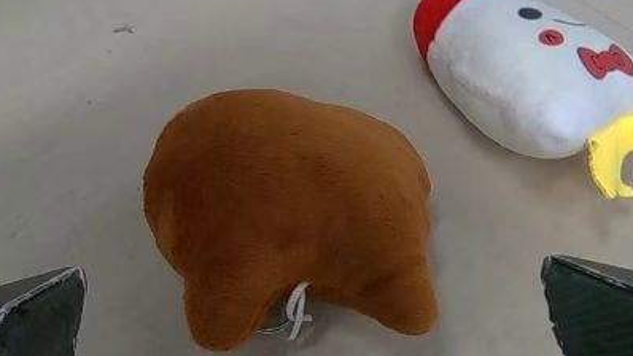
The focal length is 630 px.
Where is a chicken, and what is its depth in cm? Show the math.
Location: (533, 70)
Edges: (502, 146), (568, 15)
Size in pixels = sqrt((568 - 502)**2 + (146 - 15)**2) = 147 px
Physical size ~ 5.6 cm
Depth = focal length * physical size / size in pixels = 630 * 5.6 / 147 = 24.0 cm
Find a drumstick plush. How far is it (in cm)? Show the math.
Location: (288, 215)
Edges: (148, 227), (430, 203)
Size in pixels = sqrt((430 - 148)**2 + (227 - 203)**2) = 283 px
Physical size ~ 8.8 cm
Depth = focal length * physical size / size in pixels = 630 * 8.8 / 283 = 19.6 cm
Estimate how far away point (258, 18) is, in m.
0.29
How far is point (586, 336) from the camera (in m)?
0.09
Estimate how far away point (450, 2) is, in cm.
25.9
